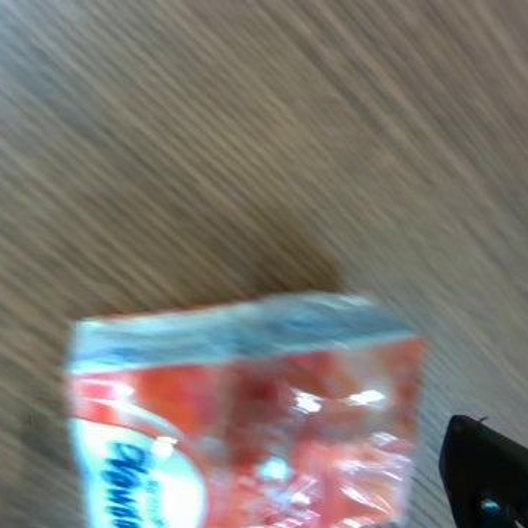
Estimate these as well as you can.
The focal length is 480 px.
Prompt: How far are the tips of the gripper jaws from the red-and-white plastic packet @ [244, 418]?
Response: 10 mm

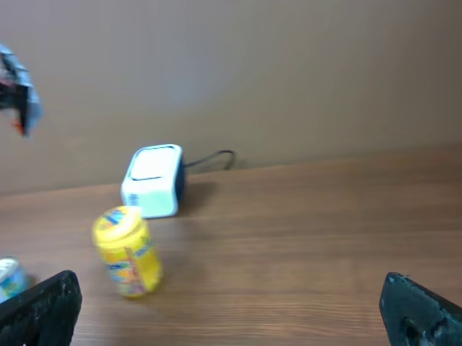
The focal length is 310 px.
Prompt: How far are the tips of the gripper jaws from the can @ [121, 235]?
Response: 262 mm

